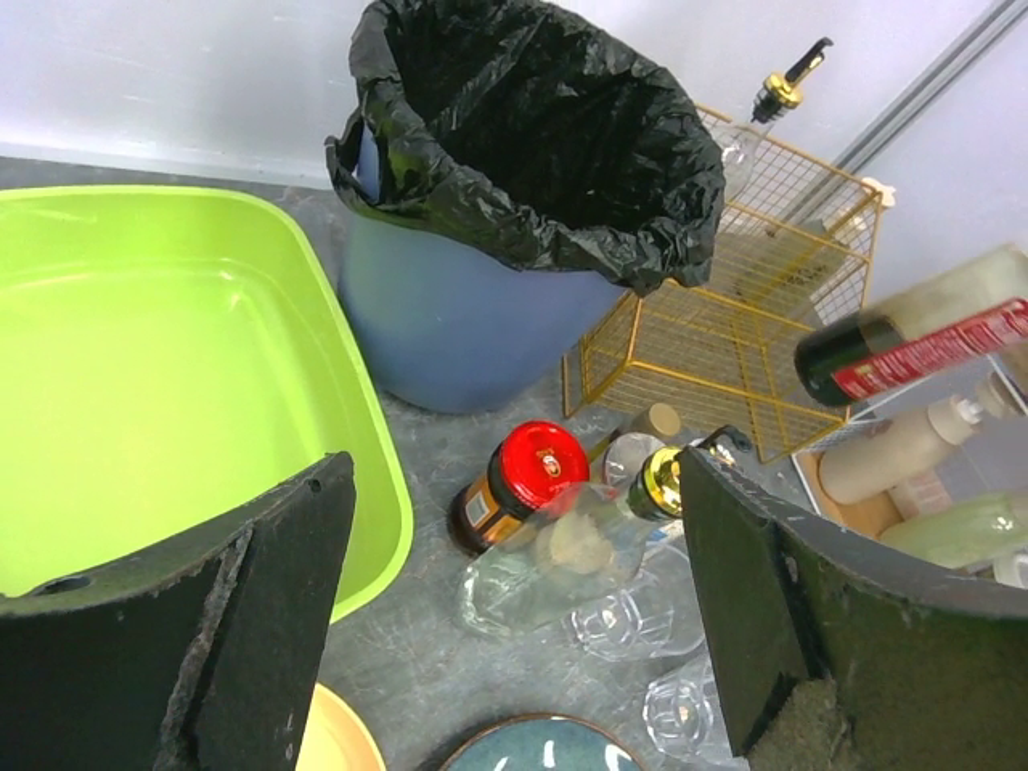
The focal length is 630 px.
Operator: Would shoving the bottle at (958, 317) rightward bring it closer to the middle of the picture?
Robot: no
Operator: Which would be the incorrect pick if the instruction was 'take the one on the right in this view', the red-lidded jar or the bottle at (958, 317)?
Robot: the red-lidded jar
